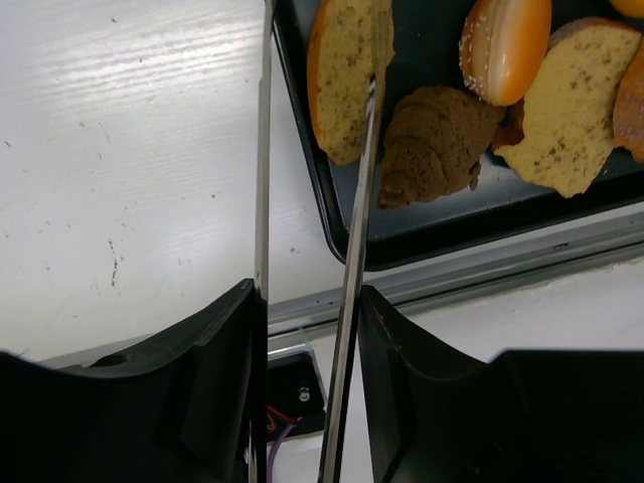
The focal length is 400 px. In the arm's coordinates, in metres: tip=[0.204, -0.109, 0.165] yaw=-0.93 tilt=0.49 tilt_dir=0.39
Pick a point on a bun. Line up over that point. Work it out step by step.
Bun: at (506, 34)
Spot straight below the gripper: (287, 182)
Offset right in the picture ≈ 0.122 m
Offset up in the picture ≈ 0.096 m
Picture right, in the arm's axes = (cos(yaw), sin(yaw)) = (cos(-0.93), sin(-0.93)) = (0.598, -0.802)
Picture up, in the arm's axes = (-sin(yaw), cos(yaw)) = (0.802, 0.598)
Move = offset right * picture right + offset up * picture up = 0.122 * (0.598, -0.802) + 0.096 * (0.802, 0.598) = (0.150, -0.040) m
New position = tip + move = (0.204, -0.109) + (0.150, -0.040) = (0.354, -0.149) m
Distance to move = sqrt(0.150^2 + (-0.040)^2) = 0.155 m
Lined up before moving (within 0.02 m)? 0.155 >= 0.02, so no
